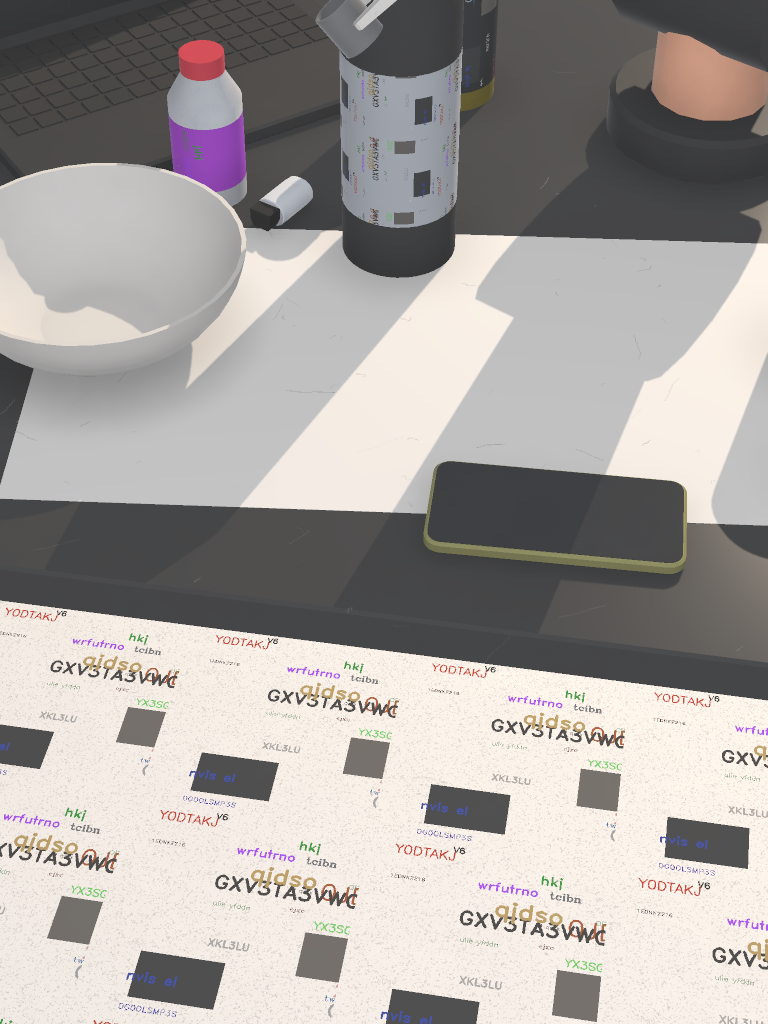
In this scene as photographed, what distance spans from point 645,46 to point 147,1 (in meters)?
0.392

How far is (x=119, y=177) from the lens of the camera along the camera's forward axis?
1200 millimetres

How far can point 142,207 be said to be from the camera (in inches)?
47.43

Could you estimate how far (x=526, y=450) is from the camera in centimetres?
108.8

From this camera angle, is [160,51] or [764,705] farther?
[764,705]

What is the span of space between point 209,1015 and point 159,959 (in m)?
0.078

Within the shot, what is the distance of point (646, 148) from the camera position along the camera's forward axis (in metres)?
1.288

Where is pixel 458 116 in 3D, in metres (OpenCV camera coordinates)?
(0.047, -0.250, 1.157)

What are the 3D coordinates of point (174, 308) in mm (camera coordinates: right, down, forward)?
(-134, -131, 1176)

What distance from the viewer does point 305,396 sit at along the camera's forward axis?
1.123 meters

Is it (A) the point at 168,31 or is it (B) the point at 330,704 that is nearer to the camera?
(A) the point at 168,31

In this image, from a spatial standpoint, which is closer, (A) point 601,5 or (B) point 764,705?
(A) point 601,5

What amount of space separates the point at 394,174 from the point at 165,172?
0.153 metres

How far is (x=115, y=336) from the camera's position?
115.8 centimetres

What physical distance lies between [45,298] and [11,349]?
0.114 meters

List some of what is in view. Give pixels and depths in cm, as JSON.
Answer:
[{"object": "laptop", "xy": [128, 67], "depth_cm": 137.5}, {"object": "cap", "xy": [344, 28], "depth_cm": 91.9}]

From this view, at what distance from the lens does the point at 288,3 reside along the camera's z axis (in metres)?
1.446

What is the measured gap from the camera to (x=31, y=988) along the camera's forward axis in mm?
1703
